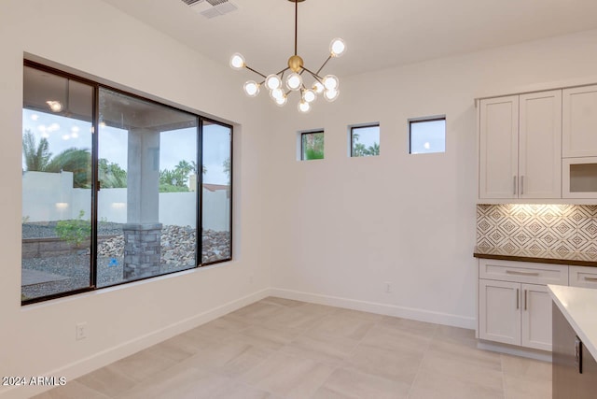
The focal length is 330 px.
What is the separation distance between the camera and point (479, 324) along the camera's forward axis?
3174mm

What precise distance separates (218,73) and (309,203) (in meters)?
2.10

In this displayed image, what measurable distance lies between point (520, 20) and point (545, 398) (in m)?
3.21

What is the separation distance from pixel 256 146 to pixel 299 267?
188cm

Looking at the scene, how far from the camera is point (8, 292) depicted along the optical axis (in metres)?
2.26

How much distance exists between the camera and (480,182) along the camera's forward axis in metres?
3.35

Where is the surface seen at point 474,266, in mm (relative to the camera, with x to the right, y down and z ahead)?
(1997, 763, 3742)

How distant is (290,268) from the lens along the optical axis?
4914 millimetres

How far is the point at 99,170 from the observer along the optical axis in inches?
117

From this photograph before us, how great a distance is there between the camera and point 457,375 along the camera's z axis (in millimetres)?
2721

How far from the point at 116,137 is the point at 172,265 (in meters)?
1.49

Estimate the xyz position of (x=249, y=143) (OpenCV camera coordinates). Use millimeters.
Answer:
(-693, -792, 4664)

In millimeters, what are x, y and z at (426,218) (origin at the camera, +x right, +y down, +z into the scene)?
(1551, 226, 3986)

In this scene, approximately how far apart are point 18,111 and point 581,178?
4797 mm

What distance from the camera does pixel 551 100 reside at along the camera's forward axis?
3.06 metres

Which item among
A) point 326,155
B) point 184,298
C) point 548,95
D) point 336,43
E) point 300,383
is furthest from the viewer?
point 326,155

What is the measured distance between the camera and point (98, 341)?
281 cm

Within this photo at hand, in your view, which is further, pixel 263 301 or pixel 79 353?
pixel 263 301

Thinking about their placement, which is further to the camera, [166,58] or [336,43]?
[166,58]

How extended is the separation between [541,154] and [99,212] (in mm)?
4137

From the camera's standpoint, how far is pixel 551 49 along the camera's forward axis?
135 inches

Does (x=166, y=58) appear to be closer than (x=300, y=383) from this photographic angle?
No

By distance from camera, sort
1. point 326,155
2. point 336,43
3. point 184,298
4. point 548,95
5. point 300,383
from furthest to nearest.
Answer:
point 326,155 > point 184,298 > point 548,95 > point 300,383 > point 336,43
